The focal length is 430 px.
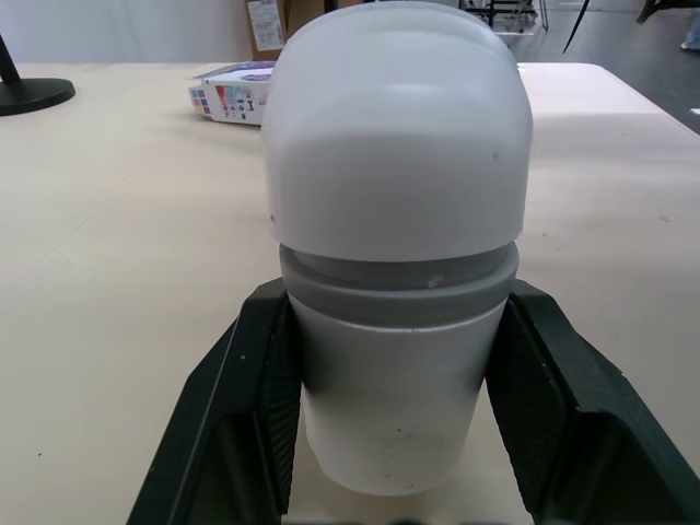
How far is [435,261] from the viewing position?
6.2cm

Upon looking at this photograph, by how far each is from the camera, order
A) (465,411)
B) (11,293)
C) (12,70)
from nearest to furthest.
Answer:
(465,411)
(11,293)
(12,70)

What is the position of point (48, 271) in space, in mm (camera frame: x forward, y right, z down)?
(199, -142, 3)

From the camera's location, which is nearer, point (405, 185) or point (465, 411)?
point (405, 185)

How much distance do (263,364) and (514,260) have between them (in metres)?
0.043

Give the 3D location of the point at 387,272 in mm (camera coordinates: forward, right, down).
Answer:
(63, 5, 1)

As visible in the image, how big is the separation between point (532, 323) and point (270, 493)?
5.0 cm

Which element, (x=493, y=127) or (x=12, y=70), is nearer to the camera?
(x=493, y=127)

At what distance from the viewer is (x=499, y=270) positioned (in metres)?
0.067

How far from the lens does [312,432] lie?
94mm

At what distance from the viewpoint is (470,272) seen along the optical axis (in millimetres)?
64

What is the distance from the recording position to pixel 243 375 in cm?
6.2

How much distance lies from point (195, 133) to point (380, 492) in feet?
1.046

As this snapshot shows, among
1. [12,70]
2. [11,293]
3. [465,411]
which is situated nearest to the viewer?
[465,411]

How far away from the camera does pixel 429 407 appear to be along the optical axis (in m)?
0.077

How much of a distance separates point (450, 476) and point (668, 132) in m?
0.333

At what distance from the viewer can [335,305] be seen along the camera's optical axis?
66 millimetres

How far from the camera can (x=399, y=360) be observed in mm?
69

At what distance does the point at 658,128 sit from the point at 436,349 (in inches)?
13.86

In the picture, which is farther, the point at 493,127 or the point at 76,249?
the point at 76,249

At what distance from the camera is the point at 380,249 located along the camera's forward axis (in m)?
0.060

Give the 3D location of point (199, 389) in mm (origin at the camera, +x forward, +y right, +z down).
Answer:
(62, -22, 18)
